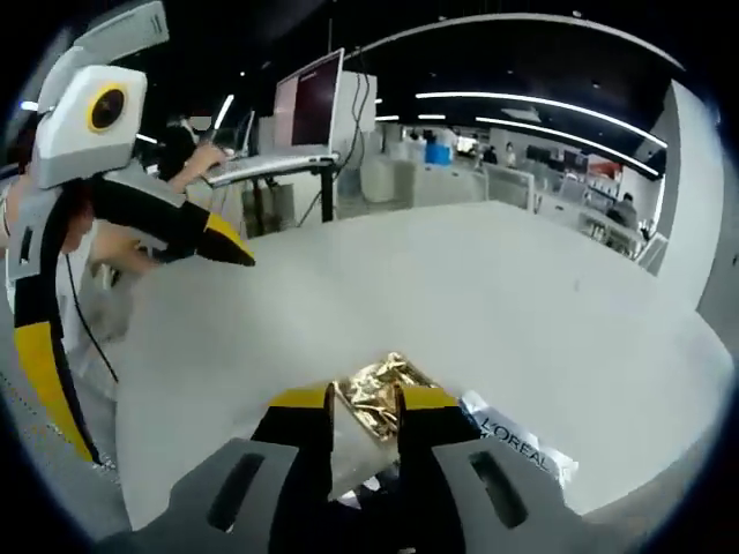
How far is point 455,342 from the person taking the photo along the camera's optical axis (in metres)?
0.209

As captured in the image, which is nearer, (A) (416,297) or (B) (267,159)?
(A) (416,297)

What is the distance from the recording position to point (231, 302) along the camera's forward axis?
248mm

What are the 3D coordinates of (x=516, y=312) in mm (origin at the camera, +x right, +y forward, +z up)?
(178, 247, -40)

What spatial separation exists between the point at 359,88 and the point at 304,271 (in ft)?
15.361

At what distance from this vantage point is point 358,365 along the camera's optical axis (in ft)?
0.613

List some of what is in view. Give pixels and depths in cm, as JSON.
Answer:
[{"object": "gold sachet", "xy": [375, 398], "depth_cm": 15.9}, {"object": "stand", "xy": [327, 192], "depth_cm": 65.1}]

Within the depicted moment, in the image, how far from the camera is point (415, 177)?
9.038 ft

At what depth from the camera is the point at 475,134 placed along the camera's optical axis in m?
3.863

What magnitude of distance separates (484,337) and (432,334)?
0.174 feet

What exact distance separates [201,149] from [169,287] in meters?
0.452

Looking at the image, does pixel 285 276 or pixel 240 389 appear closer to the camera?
pixel 240 389

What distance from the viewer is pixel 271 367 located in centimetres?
17.8

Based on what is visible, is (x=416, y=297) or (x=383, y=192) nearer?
(x=416, y=297)

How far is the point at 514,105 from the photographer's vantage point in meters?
3.208

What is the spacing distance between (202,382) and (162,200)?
142mm

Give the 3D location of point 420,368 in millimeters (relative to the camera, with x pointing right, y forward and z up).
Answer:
(45, 184, -72)

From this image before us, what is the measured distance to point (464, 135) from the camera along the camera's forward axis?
13.030ft
